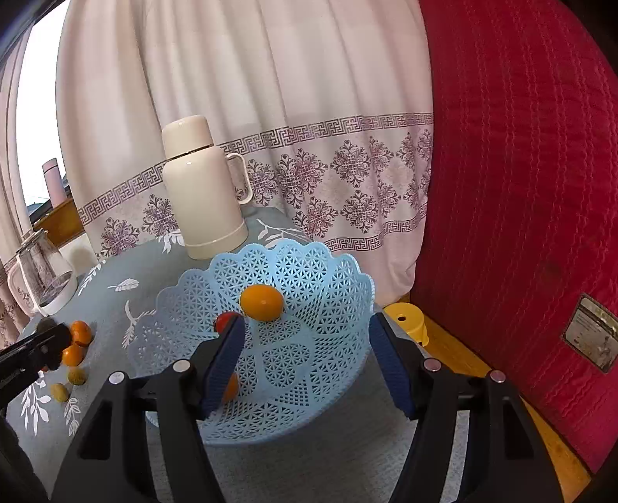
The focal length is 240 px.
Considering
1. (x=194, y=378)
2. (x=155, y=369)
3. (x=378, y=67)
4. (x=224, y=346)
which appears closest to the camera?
(x=194, y=378)

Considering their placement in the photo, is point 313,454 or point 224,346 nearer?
point 224,346

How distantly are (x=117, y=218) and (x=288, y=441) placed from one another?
68.3 cm

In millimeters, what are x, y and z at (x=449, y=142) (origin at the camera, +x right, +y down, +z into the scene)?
(552, -432, 756)

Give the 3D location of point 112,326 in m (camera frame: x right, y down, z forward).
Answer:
(-0.294, 0.110, 0.255)

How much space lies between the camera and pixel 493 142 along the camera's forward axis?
0.56 meters

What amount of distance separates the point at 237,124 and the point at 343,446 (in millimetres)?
676

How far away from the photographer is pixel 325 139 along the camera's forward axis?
0.67m

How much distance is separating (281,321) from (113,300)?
0.32m

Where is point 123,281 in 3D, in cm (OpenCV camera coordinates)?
(-36.2, 5.7, 36.3)

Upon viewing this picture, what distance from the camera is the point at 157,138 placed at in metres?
0.47

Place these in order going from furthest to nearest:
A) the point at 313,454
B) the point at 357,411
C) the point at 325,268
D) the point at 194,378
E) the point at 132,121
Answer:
1. the point at 132,121
2. the point at 325,268
3. the point at 357,411
4. the point at 313,454
5. the point at 194,378

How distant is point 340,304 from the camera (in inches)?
8.14

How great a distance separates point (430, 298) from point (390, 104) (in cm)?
85.5

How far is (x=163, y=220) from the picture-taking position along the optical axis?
564 mm

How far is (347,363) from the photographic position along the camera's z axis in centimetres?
14.6

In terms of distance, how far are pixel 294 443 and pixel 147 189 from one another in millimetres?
645

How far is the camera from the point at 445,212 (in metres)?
0.86

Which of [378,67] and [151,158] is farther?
[378,67]

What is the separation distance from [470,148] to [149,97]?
1025 mm

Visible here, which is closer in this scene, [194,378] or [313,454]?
[194,378]

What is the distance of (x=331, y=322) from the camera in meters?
0.21

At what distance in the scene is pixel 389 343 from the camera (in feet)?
0.29
